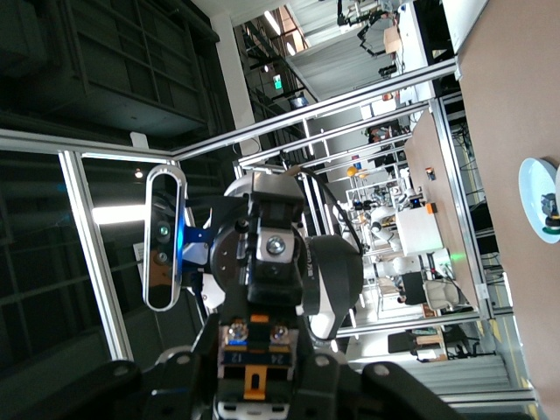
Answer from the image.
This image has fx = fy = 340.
The depth at the point at (419,382) is 10 centimetres.
The Euclidean distance from the point at (419,382) to the point at (452,242) measures 224 centimetres.
The vector from the point at (528,286) to the point at (269,317) has a length of 109 centimetres.
From where the picture was taken, the point at (269,317) is about 13 centimetres away.
Along the camera's viewing axis, the point at (195,256) is 30 centimetres out.
Going straight from the point at (286,311) to the point at (544,192) covers 77 centimetres.
